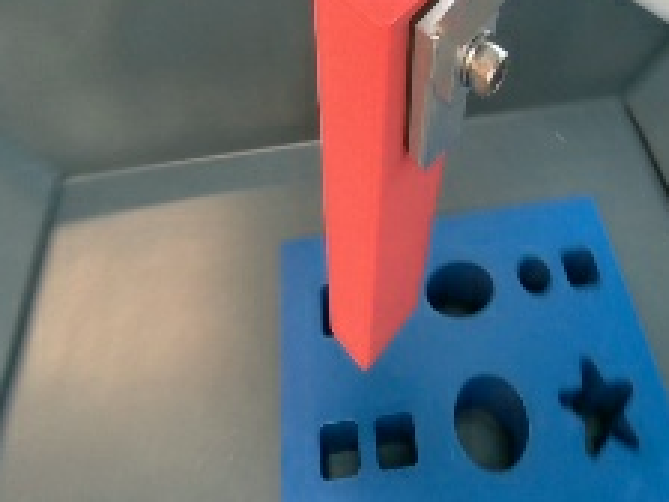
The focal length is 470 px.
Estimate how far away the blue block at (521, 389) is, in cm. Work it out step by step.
True size ≈ 22.6 cm
Edges: (282, 389), (661, 389)
Size in pixels = 661 - 282 = 379 px
Depth = focal length * true size / size in pixels = 470 * 22.6 / 379 = 28.0 cm
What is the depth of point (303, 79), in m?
0.405
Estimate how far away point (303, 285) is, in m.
0.311
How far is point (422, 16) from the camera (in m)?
0.111
